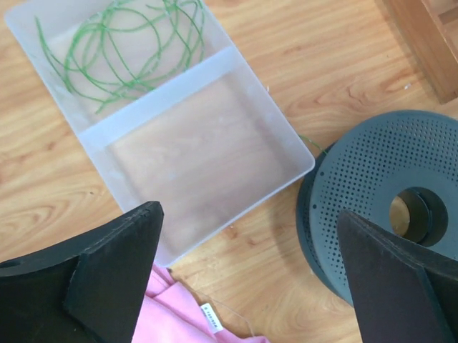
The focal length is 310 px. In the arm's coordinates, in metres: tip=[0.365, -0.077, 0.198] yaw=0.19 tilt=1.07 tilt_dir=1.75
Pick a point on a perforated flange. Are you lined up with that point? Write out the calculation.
Perforated flange: pixel (410, 150)
Where the gripper would land if lowered straight down: (246, 224)
Error right in the picture: about 0.149 m
Error up in the picture: about 0.068 m
Picture right, in the arm's axes = (cos(yaw), sin(yaw)) = (cos(0.19), sin(0.19)) = (0.982, 0.189)
Picture up, in the arm's axes = (-sin(yaw), cos(yaw)) = (-0.189, 0.982)
Move = error right * picture right + error up * picture up = 0.149 * (0.982, 0.189) + 0.068 * (-0.189, 0.982) = (0.133, 0.095) m
Target = tip + move = (0.365, -0.077) + (0.133, 0.095) = (0.498, 0.018) m
Distance to move = sqrt(0.133^2 + 0.095^2) = 0.163 m
Lined up (within 0.02 m)? 0.163 >= 0.02, so no
